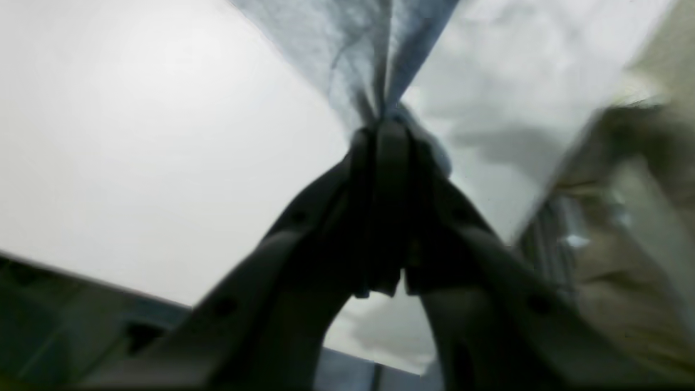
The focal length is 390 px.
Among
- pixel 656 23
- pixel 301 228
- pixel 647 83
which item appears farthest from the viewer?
pixel 647 83

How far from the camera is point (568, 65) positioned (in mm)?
250

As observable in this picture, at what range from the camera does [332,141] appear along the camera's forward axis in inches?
13.85

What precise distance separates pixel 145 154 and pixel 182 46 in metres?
0.148

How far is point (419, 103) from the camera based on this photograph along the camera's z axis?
30.2 cm

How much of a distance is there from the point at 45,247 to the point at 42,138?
0.215m

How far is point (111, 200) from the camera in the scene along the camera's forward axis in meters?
0.487

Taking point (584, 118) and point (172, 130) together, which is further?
point (172, 130)

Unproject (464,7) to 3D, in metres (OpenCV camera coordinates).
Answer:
(0.077, -0.123, 0.244)

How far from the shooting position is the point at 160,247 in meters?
0.528

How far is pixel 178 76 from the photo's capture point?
346mm

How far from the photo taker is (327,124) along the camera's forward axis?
339 millimetres

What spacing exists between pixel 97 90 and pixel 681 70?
4.127 feet

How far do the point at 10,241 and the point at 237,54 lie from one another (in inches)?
20.20

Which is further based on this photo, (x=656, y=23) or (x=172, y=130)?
(x=172, y=130)

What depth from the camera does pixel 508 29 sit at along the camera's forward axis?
24.6 centimetres

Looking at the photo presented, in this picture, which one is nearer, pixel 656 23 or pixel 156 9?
pixel 656 23

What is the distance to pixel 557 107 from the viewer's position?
0.893ft

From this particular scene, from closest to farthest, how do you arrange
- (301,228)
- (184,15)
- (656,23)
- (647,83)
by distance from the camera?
(301,228), (656,23), (184,15), (647,83)

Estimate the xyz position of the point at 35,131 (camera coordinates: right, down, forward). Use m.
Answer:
(-0.330, -0.068, 0.438)

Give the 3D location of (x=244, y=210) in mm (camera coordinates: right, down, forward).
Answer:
(-116, 17, 454)

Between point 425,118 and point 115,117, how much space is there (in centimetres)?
30.3

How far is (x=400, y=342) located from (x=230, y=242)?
0.268 m
